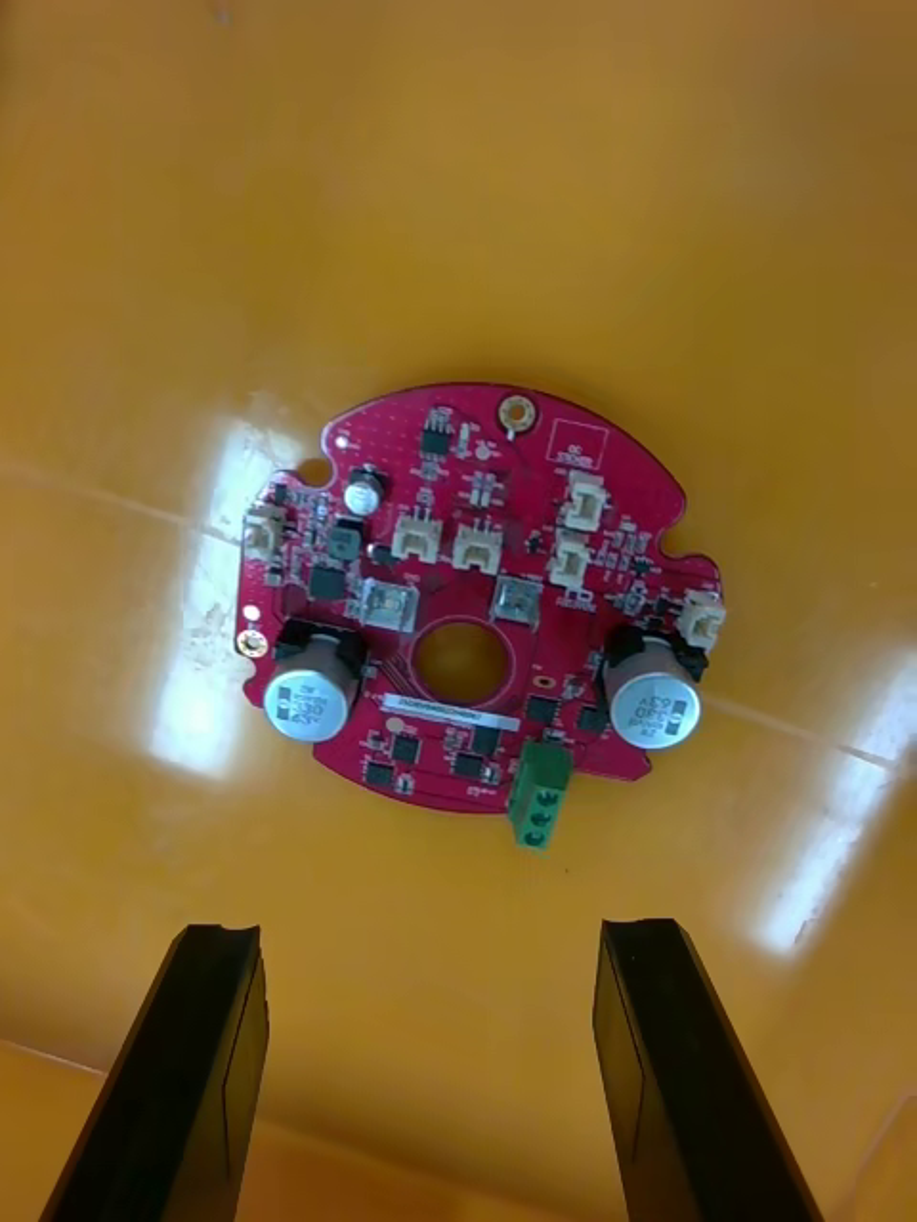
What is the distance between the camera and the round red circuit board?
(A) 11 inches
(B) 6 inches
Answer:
(B) 6 inches
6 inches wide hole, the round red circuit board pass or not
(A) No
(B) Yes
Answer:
(B) Yes
